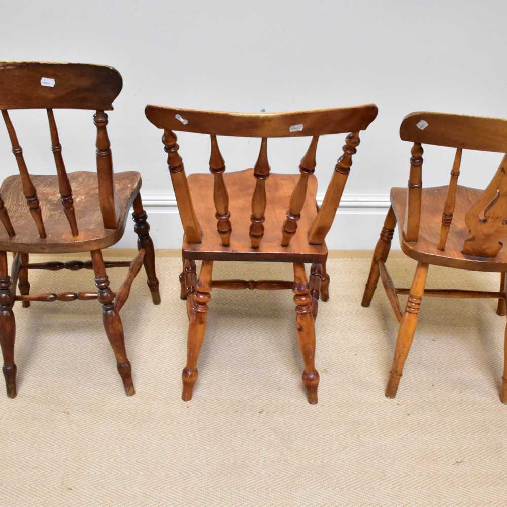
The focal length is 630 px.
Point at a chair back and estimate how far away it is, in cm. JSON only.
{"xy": [262, 164], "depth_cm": 118.3}
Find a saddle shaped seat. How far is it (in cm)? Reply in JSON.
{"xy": [58, 214], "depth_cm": 144.2}
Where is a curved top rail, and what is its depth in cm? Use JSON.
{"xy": [7, 87], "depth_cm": 116.4}
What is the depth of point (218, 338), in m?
1.712
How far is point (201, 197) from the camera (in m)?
1.513
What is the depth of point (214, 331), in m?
1.735
